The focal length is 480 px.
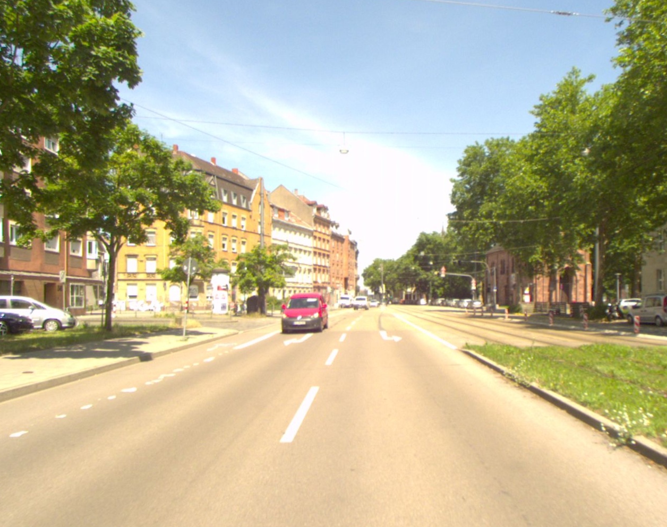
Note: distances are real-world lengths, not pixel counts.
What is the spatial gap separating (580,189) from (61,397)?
2731cm

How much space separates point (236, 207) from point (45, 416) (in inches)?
2569

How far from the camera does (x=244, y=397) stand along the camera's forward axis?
817 cm

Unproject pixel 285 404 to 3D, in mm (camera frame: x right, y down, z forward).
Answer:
(-737, 2245, 7534)

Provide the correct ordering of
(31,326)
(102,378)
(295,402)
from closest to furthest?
(295,402)
(102,378)
(31,326)

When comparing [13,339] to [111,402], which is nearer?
[111,402]

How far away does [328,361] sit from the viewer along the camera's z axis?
12.2 meters

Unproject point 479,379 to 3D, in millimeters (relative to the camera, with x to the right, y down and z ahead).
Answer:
(2616, 2075, 8366)

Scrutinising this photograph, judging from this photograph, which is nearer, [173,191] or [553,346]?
[553,346]

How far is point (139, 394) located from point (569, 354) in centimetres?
909

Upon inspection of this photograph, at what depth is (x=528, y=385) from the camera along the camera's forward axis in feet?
23.5

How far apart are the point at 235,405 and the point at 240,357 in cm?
619

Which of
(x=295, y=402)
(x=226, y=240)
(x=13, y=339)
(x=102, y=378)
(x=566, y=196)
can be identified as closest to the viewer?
(x=295, y=402)

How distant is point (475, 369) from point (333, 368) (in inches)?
130

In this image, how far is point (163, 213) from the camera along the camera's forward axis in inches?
740

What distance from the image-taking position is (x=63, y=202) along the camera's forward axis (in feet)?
50.4

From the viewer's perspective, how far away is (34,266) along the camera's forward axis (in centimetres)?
3789

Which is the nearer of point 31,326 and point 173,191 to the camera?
point 173,191

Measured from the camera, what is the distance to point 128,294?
205 feet

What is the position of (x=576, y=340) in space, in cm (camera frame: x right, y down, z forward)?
(739, 235, 1413)

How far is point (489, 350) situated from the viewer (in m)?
10.9

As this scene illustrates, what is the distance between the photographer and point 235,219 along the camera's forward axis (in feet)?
234

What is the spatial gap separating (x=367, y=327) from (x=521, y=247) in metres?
33.0
